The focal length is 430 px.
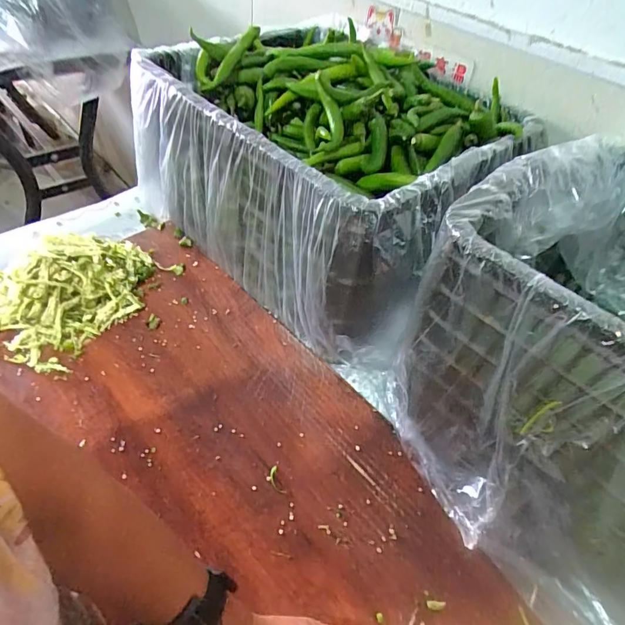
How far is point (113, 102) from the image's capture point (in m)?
1.47

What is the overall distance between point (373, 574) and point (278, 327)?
32.8 centimetres

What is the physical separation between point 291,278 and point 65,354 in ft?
1.01

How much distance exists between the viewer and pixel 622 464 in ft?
1.15

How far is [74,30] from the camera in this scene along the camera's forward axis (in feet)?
3.40

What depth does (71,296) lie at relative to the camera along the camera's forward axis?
589mm

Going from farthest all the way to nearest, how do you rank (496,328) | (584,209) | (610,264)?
(610,264)
(584,209)
(496,328)

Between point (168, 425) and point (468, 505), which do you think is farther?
point (168, 425)

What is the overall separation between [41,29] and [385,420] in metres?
1.19

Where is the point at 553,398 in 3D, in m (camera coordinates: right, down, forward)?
(0.206, 0.074, 0.365)

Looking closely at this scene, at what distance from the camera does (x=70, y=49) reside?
1.04m

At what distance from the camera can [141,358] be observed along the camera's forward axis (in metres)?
0.56

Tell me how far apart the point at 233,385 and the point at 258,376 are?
3.4 cm

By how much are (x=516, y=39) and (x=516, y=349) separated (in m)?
0.46

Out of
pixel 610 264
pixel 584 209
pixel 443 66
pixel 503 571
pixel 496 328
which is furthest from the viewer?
pixel 443 66

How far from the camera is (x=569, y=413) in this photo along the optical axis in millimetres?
356

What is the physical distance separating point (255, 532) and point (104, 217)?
0.57m

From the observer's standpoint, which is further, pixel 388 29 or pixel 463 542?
pixel 388 29

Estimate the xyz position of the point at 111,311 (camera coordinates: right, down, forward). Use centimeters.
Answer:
(-27.9, -0.1, 59.4)

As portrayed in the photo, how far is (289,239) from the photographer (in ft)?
1.72

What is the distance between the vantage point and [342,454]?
503 millimetres

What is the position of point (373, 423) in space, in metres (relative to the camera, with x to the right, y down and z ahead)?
(0.077, 0.138, 0.533)

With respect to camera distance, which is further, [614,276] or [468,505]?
[614,276]
